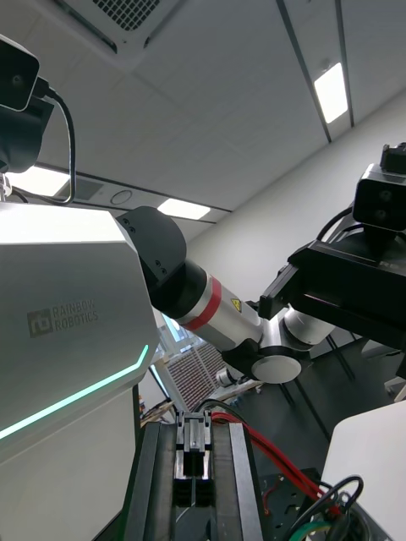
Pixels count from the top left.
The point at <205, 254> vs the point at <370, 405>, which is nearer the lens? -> point at <370, 405>
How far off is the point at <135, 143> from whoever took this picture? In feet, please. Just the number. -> 9.1
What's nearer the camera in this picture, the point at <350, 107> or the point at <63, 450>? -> point at <63, 450>
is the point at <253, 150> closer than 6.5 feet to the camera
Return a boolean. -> False
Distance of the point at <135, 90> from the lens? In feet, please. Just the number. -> 7.3
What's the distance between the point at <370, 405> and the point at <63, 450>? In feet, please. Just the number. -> 10.0
